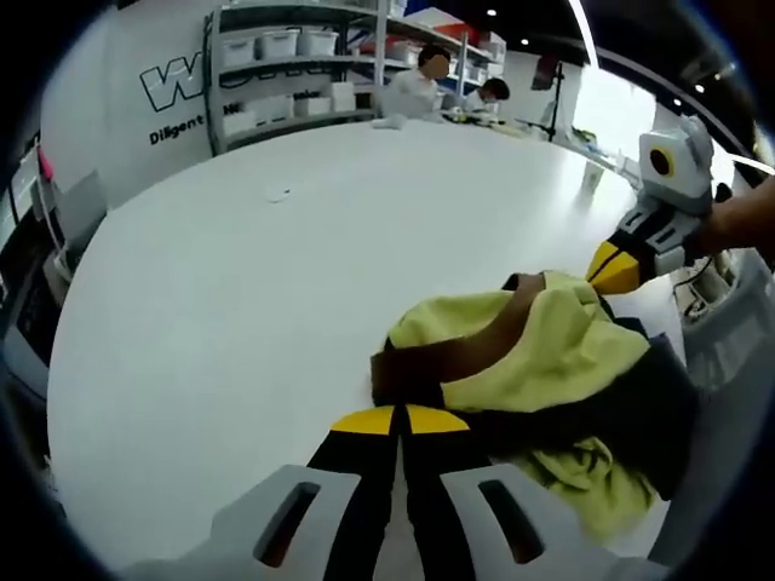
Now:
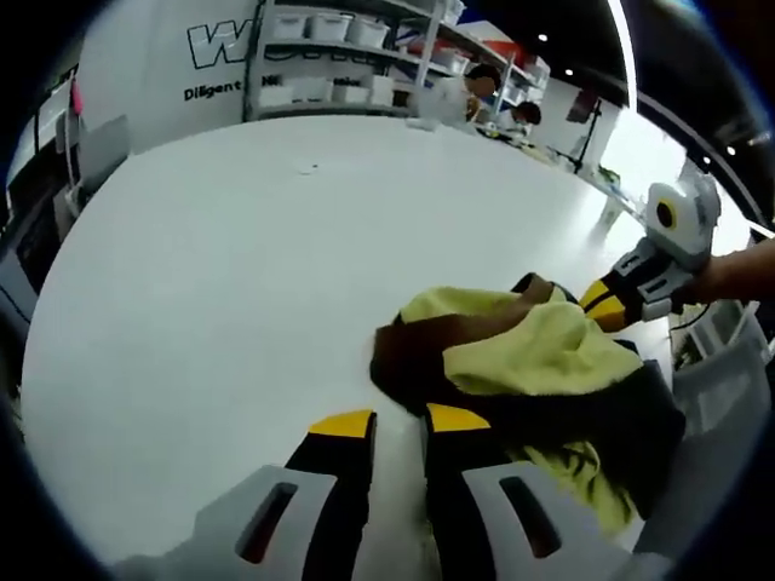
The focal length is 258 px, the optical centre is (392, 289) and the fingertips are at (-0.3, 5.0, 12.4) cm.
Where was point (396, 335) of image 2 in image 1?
[390, 363]
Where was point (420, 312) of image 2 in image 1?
[413, 337]
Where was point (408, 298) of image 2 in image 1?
[399, 316]
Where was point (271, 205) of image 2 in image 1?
[249, 242]
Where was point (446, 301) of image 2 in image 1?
[438, 316]
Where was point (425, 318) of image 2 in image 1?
[419, 346]
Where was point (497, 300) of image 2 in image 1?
[489, 305]
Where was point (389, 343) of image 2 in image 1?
[385, 373]
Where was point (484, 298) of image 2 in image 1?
[477, 304]
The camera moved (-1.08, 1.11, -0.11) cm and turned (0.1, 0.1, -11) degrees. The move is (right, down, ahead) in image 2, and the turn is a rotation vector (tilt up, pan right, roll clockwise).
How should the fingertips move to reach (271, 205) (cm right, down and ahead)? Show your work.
Match in image 1: (249, 242)
Lens distortion: too large to triangulate
Depth by eye ≈ 25.3 cm
Right of the camera ≈ -13.4 cm
Down from the camera ≈ -9.4 cm
Offset = (right, down, depth) - fingertips = (-13.4, -9.4, 25.3) - (-0.3, 5.0, 12.4) = (-13.1, -14.4, 12.9) cm
Would closing now pinch that exact spot? no
